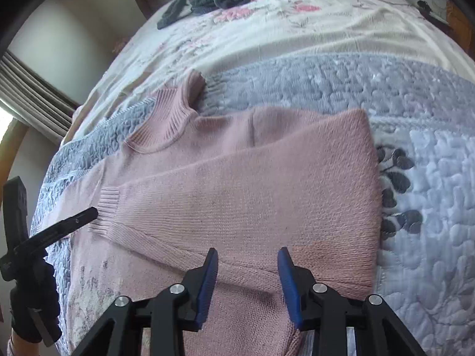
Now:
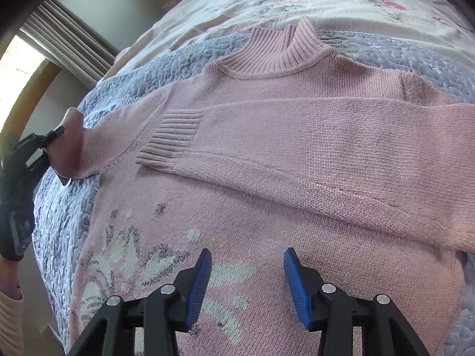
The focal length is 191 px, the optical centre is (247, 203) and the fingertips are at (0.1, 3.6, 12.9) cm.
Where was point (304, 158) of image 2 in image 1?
[166, 226]
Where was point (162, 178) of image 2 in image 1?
[103, 242]
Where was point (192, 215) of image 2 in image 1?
[119, 268]
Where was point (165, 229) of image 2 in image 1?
[108, 278]
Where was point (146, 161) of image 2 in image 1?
[93, 230]
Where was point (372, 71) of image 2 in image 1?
[231, 119]
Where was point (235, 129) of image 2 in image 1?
[135, 204]
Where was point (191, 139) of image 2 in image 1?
[115, 212]
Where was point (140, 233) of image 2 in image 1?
[97, 281]
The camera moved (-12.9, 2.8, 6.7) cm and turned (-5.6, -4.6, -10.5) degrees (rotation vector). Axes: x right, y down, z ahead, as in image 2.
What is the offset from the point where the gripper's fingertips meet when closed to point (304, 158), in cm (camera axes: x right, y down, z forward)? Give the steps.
In image 1: (166, 226)
Lens distortion: too large to triangulate
Depth by eye ≈ 15.3 cm
Right of the camera ≈ 4.8 cm
Down from the camera ≈ -3.7 cm
From the fingertips = (right, down, depth) − fingertips = (4.8, -3.7, 15.3) − (0.1, 3.6, 12.9) = (4.7, -7.3, 2.4) cm
Between the fingers? no
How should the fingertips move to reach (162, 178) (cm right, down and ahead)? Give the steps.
In image 1: (103, 242)
Lens distortion: too large to triangulate
Depth by eye ≈ 20.5 cm
Right of the camera ≈ -9.9 cm
Down from the camera ≈ -2.8 cm
From the fingertips = (right, down, depth) − fingertips = (-9.9, -2.8, 20.5) − (0.1, 3.6, 12.9) = (-10.0, -6.4, 7.6) cm
Between the fingers? no
